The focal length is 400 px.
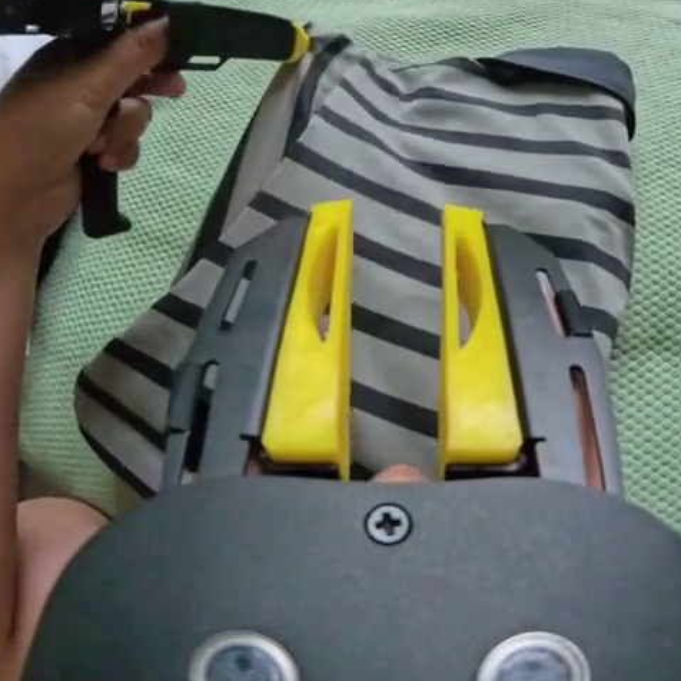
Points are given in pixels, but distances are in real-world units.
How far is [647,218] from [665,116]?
0.116m

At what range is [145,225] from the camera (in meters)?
0.301

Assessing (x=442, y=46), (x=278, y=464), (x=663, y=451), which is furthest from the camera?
(x=442, y=46)

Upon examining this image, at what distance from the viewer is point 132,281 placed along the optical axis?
0.960ft

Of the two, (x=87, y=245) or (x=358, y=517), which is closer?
(x=358, y=517)

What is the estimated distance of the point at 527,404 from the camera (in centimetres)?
6.8

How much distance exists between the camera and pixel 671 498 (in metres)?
0.174

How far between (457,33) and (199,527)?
40.9cm

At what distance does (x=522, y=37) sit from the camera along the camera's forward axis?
0.272 metres

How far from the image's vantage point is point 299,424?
7.2cm

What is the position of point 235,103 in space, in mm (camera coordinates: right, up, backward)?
(-103, 206, -314)

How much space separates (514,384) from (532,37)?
0.378m

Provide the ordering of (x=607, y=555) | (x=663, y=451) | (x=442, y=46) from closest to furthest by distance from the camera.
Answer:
(x=607, y=555)
(x=663, y=451)
(x=442, y=46)

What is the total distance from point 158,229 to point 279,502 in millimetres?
296

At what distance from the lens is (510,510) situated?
5.2cm

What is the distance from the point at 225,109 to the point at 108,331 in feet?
0.701

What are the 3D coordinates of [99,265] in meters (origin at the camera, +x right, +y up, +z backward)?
(-0.203, 0.050, -0.304)

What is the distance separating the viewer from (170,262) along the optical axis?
0.289 m

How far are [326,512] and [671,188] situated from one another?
30.7 cm

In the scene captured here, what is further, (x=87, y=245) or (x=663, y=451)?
(x=87, y=245)

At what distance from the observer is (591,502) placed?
0.165 ft

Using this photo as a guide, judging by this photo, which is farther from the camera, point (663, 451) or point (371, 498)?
point (663, 451)

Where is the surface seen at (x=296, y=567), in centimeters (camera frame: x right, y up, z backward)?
(-0.7, -3.1, -5.2)
